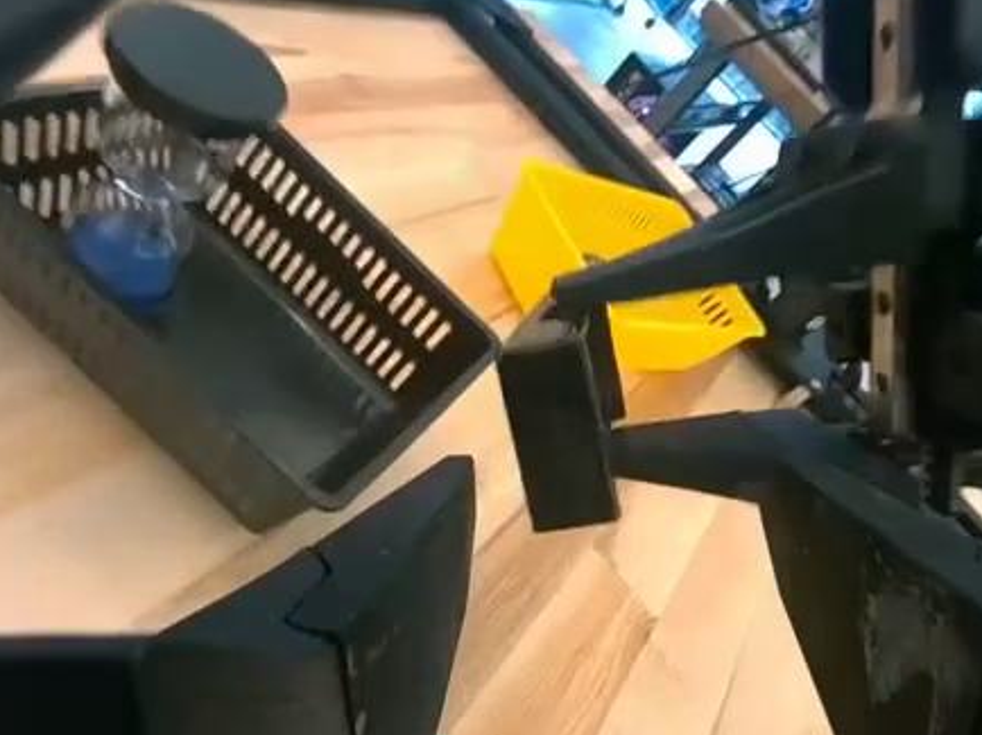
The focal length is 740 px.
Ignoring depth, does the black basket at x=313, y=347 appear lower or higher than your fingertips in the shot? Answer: The black basket at x=313, y=347 is higher in the shot.
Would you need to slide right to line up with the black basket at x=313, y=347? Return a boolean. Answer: false
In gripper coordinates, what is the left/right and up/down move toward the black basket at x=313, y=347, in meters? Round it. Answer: You'd move 0.11 m left and 0.04 m down.
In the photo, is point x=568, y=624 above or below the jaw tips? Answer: Point x=568, y=624 appears below the jaw tips in the photo.
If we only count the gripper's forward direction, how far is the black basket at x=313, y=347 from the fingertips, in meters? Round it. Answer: Around 0.18 m forward.
